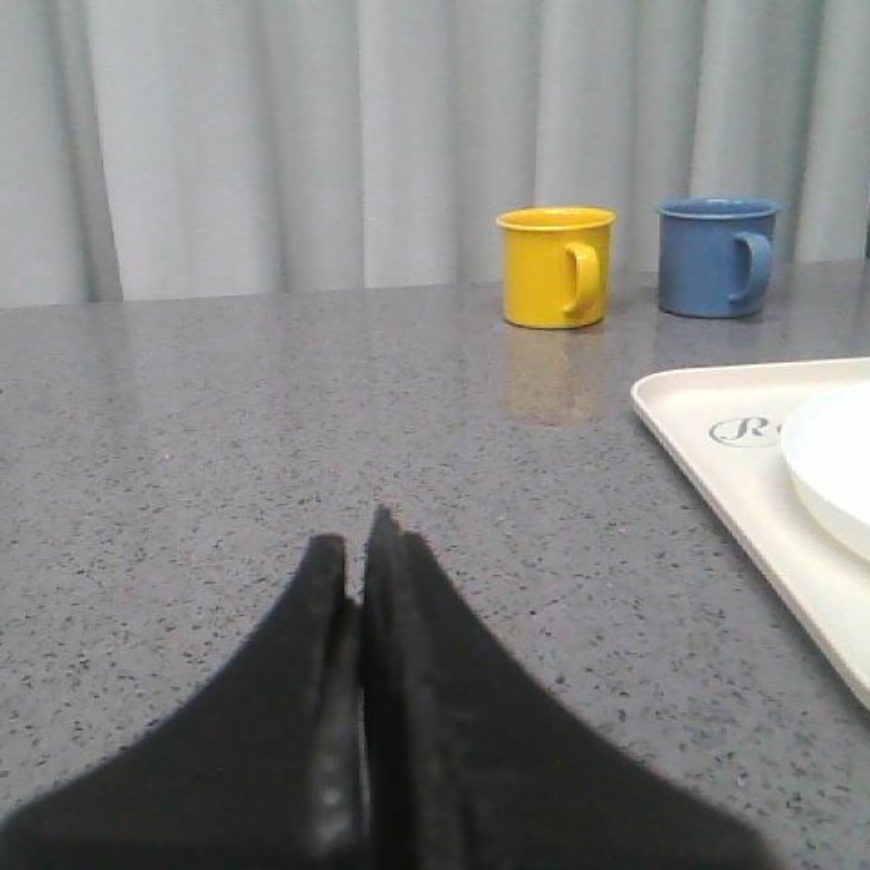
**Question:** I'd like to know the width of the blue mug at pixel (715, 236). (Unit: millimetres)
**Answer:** around 70 mm

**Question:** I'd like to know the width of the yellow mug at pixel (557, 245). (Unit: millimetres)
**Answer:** around 65 mm

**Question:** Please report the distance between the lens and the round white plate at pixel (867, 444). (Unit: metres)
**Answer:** around 0.369 m

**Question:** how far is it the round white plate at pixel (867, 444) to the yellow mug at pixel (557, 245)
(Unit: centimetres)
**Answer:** around 23.9 cm

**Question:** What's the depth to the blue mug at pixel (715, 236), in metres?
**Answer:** around 0.558 m

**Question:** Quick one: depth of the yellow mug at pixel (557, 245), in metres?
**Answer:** around 0.559 m

